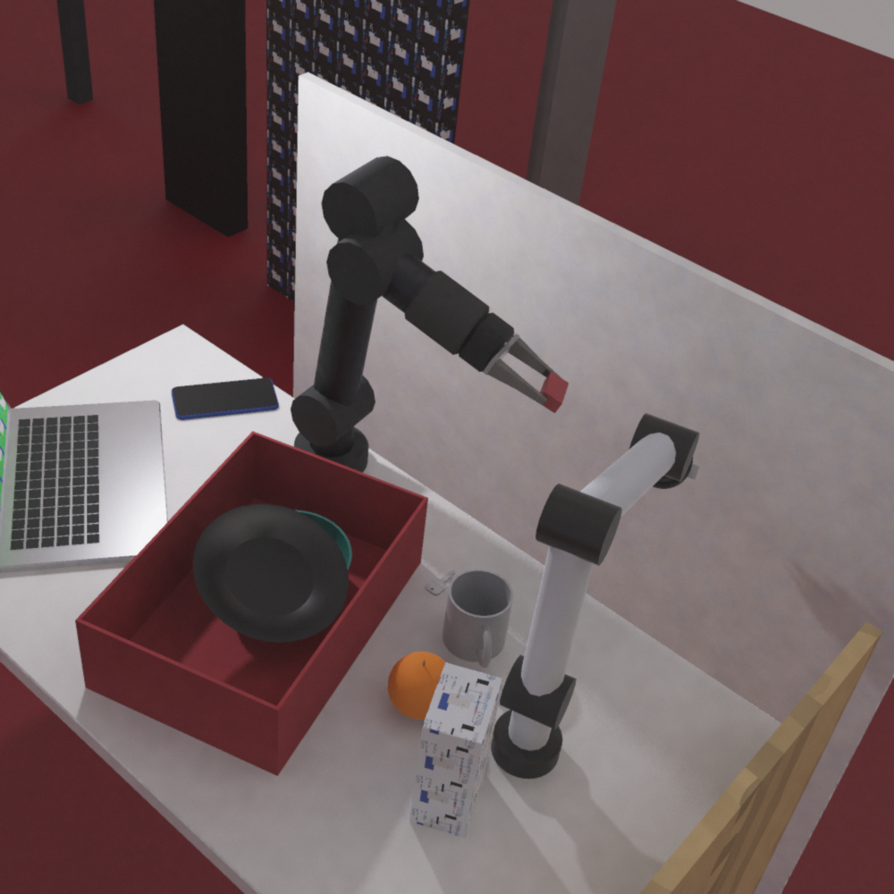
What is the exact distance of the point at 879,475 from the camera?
1.576m

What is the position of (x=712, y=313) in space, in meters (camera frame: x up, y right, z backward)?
(0.177, 0.350, -1.635)

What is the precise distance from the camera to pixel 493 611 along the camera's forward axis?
1585mm

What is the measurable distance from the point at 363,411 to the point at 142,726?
53.3 centimetres

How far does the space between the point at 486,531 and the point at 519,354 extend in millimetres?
307

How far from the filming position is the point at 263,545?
153.2 centimetres

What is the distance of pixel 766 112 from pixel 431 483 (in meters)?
3.213

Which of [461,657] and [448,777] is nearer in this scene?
[448,777]

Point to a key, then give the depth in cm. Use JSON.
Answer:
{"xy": [438, 585], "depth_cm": 163.2}

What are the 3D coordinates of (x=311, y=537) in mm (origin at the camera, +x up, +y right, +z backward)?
(-114, -170, -1554)

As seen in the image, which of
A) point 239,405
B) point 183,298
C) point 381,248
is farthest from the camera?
point 183,298

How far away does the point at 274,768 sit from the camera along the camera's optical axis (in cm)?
138.5

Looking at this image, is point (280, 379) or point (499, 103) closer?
point (280, 379)

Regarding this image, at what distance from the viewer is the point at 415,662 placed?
1442 mm

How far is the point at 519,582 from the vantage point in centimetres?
165.4

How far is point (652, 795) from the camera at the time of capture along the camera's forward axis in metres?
1.421

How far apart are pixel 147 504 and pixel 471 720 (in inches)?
24.92

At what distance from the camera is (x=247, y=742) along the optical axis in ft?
4.521

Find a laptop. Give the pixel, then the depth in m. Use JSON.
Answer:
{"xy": [80, 484], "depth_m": 1.698}
